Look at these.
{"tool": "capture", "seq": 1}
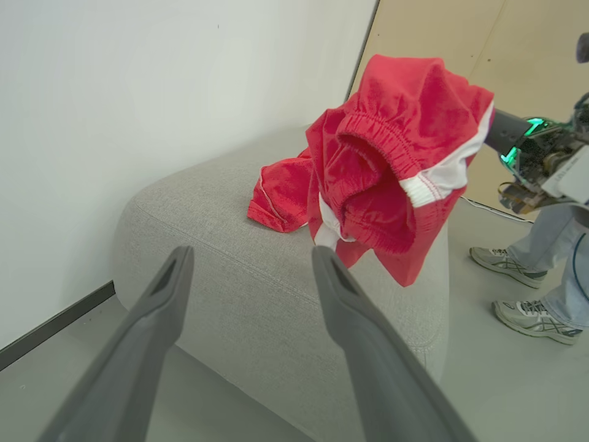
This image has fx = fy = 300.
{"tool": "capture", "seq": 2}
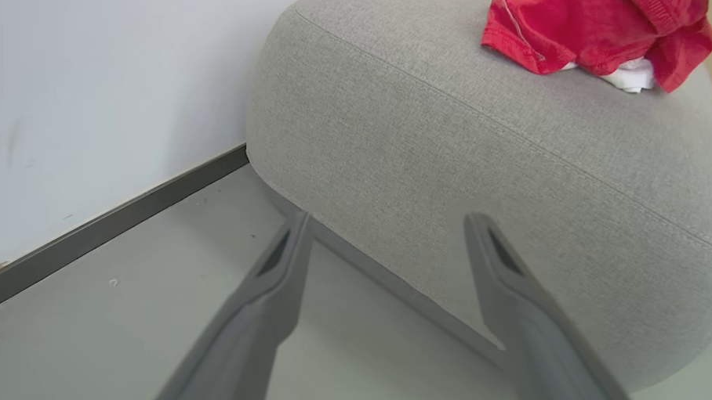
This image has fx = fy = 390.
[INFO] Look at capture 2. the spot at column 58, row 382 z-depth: 416 mm
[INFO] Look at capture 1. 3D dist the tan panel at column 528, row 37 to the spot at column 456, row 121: 1690 mm
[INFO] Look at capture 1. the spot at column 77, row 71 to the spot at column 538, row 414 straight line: 1167 mm
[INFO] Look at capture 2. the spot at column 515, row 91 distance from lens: 327 mm
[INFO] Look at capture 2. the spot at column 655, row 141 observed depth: 304 mm
